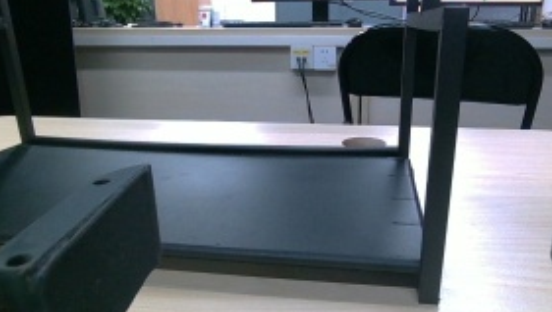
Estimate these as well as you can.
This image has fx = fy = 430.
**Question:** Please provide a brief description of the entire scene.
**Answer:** A black frame with upright posts and a flat base stands on a light wood-coloured tabletop, and a dark object with holes in its upper face protrudes into the lower left of the view. Behind the table are a black chair and a pale partition fitted with wall sockets, one of which has a dark cable plugged in. Further back, various items rest on another desk.

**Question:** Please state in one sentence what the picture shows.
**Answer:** The picture shows a black rack with a flat shelf standing on a light wooden table, with a black chair and a desk in the background.

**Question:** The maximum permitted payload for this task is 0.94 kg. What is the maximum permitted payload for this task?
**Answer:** The maximum permitted payload is 0.94 kg.

**Question:** Depth reading at point x=380, y=104? Use cm.
**Answer:** 138.2

